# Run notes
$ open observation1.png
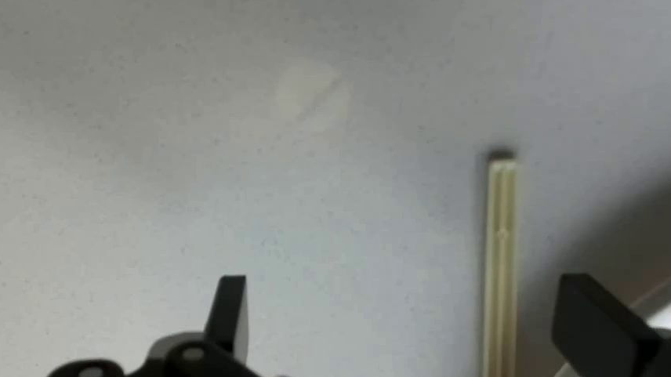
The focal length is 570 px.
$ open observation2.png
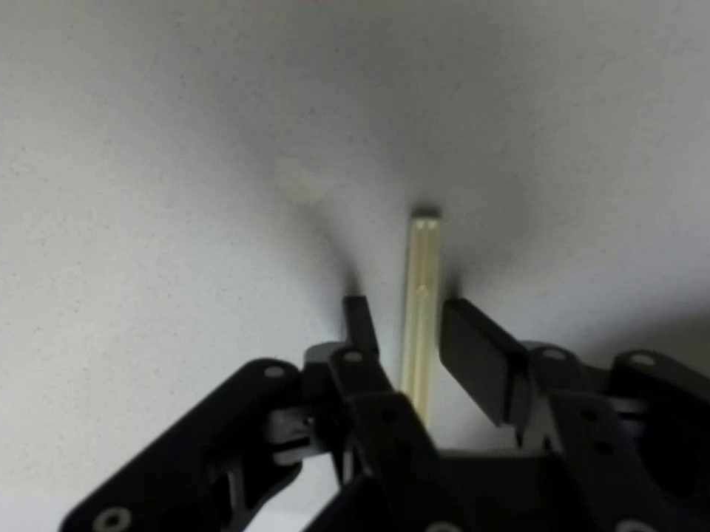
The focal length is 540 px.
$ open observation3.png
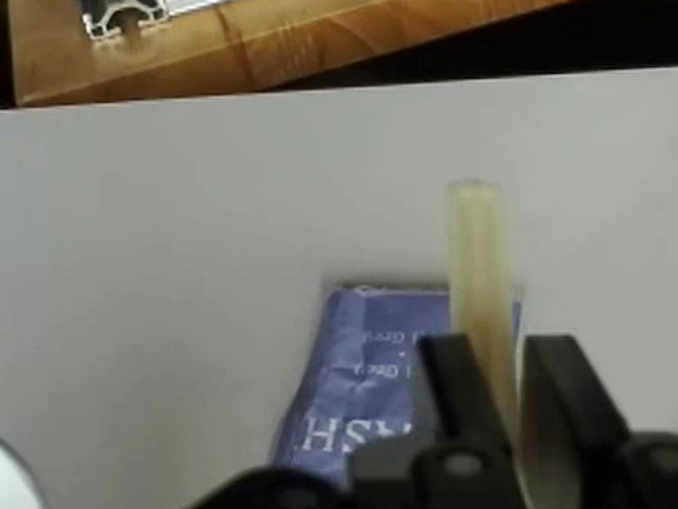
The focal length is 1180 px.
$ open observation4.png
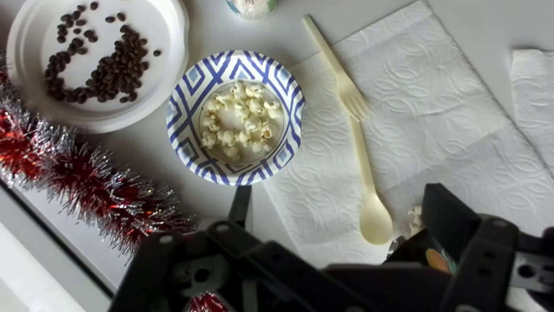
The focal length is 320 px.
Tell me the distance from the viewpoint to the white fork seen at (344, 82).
0.374 m

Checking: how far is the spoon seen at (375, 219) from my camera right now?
0.340 m

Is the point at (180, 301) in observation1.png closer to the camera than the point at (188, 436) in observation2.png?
No

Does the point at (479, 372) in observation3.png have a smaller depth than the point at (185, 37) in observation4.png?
Yes

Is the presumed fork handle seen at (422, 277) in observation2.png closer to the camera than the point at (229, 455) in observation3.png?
Yes

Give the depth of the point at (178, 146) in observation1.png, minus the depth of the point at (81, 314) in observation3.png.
-0.213 m

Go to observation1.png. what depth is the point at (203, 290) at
0.186 m

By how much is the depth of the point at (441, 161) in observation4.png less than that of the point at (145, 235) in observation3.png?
0.056 m

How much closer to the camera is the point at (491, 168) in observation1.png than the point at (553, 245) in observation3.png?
0.205 m

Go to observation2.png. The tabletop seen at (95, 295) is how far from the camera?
0.168 m

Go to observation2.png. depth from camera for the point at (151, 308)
0.168 m

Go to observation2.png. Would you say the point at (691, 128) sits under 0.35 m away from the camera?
Yes

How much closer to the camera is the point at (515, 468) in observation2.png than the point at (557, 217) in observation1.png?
0.079 m

